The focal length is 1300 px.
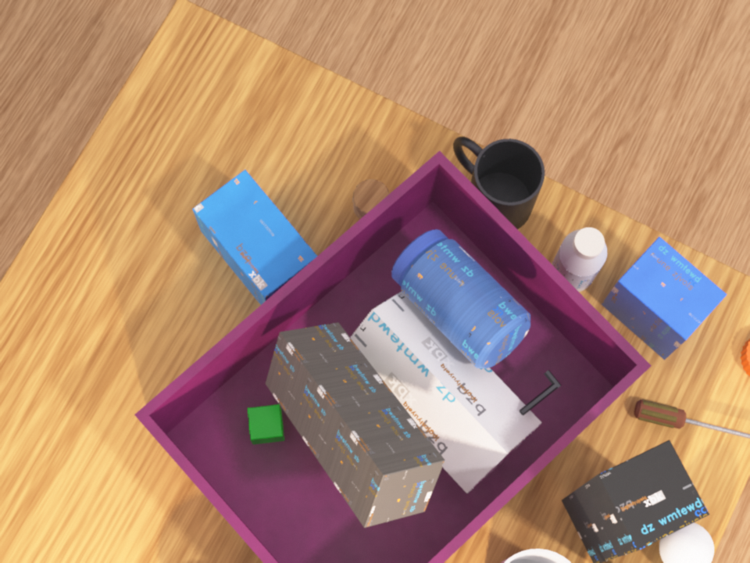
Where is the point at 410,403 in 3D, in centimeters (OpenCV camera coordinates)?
(3.5, 12.2, 129.7)

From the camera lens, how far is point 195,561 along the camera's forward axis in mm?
1321

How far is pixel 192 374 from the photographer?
1.25 m

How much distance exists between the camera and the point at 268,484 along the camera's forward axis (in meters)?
1.34

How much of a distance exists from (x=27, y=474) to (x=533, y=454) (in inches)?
20.62

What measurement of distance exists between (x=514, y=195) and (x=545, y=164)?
2.717ft

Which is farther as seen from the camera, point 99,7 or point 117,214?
point 99,7

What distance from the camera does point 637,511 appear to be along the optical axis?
112.7 cm

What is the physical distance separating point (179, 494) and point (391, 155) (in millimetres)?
433

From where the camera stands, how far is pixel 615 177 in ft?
7.32

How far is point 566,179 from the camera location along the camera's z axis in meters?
2.23

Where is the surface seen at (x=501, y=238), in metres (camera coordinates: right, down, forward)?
(0.128, -0.044, 1.320)

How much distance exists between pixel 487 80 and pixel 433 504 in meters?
1.11

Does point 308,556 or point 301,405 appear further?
point 308,556

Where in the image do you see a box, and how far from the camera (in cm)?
[444,391], 126.7 cm

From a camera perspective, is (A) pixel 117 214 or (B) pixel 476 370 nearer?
(B) pixel 476 370

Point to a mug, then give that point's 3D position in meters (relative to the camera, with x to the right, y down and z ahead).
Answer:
(505, 175), at (0.143, -0.117, 1.432)

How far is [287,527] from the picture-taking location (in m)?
1.33

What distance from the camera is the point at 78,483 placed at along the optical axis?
1.34 metres
